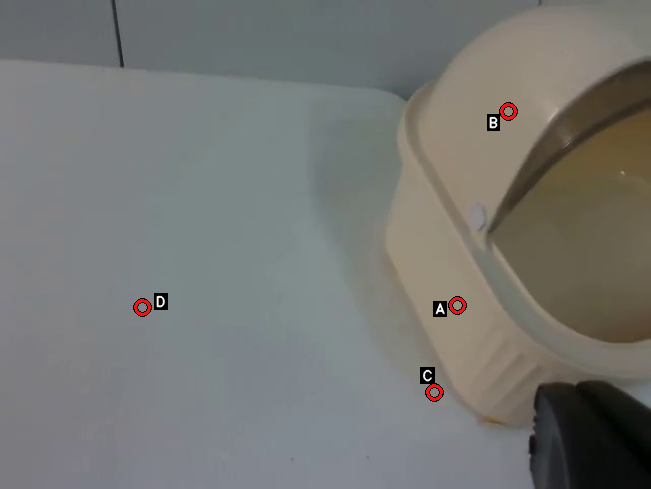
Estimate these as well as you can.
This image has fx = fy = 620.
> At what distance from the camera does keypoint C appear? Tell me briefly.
Approximately 484 millimetres.
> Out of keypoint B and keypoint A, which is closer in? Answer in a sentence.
That would be keypoint B.
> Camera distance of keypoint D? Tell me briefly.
Estimated at 488 millimetres.
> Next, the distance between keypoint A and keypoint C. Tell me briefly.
81 millimetres or so.
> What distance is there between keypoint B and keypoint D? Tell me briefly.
~304 millimetres
